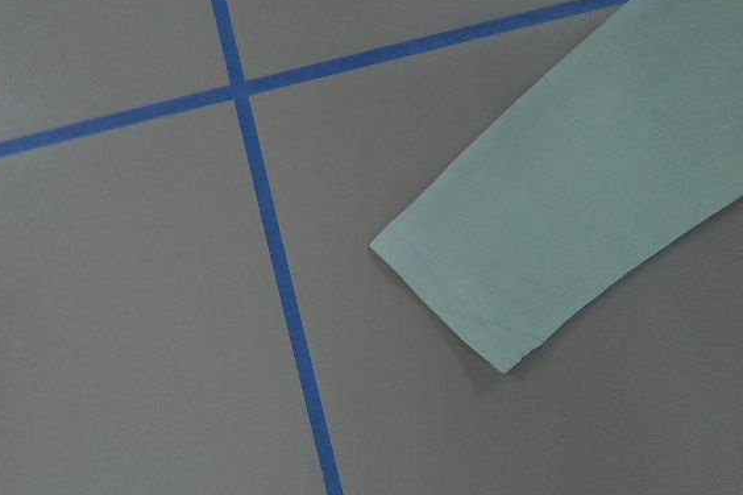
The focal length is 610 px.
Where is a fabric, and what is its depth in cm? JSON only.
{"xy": [618, 152], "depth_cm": 40.0}
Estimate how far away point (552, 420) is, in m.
0.390
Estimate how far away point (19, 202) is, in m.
0.406
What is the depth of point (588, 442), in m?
0.389
